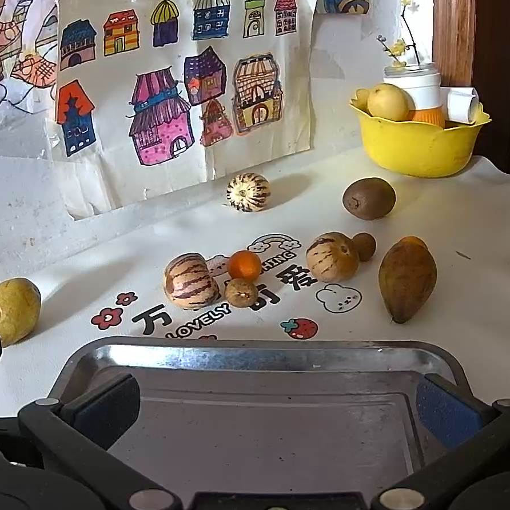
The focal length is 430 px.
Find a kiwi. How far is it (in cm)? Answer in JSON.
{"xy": [369, 198], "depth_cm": 48.2}
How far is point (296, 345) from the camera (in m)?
0.329
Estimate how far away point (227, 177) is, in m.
0.567
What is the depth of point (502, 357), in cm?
31.9
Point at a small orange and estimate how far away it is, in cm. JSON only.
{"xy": [246, 264], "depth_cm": 40.6}
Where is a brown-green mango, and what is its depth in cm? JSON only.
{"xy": [406, 280], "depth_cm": 35.0}
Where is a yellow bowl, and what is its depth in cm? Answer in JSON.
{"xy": [416, 144], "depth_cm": 53.4}
